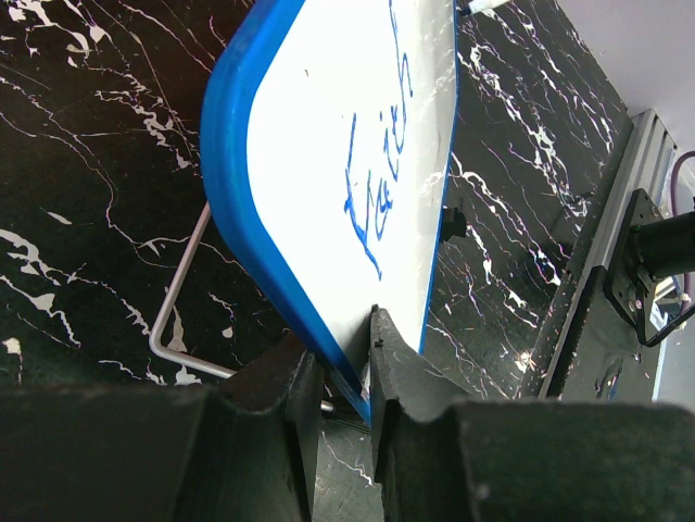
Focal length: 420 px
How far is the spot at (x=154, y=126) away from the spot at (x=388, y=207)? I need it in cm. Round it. Roughly 15 cm.
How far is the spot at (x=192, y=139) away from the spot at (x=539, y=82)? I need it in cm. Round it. Roughly 42 cm.
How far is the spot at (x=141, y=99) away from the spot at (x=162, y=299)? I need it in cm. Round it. Roughly 11 cm.
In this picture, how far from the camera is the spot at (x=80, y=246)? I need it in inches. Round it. I'd estimate 8 in.
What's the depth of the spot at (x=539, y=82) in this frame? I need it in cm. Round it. That's 48 cm.
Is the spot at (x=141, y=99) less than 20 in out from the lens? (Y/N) Y
